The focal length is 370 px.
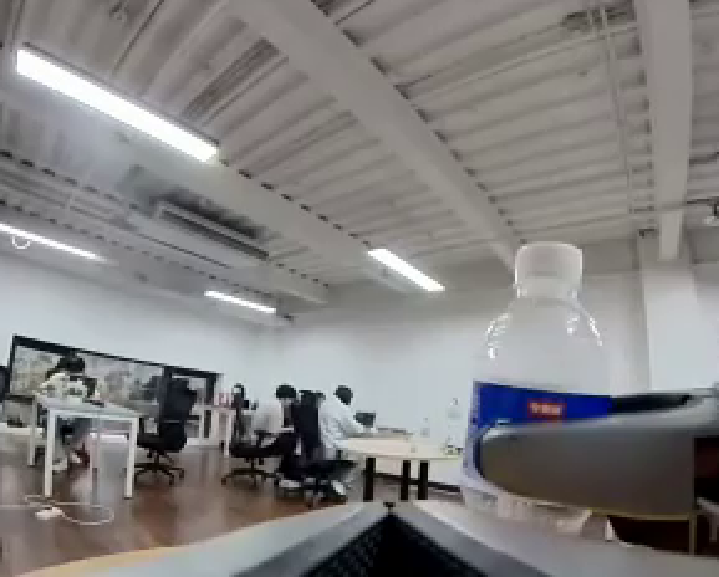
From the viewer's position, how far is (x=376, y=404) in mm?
4315

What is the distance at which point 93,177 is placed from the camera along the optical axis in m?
2.973

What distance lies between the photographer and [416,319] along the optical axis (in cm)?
439.9

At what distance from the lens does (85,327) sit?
3.759 metres

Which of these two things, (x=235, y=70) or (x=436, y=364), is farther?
(x=436, y=364)

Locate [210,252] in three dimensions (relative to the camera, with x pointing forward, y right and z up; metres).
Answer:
(3.699, -1.525, 0.383)

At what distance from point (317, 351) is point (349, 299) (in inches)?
32.86

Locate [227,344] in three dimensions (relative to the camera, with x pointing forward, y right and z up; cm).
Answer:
(470.6, -172.5, -71.7)

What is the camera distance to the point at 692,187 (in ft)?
7.903

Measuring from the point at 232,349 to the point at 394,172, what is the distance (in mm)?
3185

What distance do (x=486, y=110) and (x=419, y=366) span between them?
2.860 m

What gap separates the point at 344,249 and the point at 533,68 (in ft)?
8.119

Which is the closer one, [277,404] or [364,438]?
[364,438]

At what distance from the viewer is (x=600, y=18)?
140.6 cm

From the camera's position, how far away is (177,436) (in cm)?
323.7

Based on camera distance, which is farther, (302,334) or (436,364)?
(302,334)

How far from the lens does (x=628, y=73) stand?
1663 mm

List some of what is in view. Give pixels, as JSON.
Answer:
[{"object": "bottle", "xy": [541, 366]}]
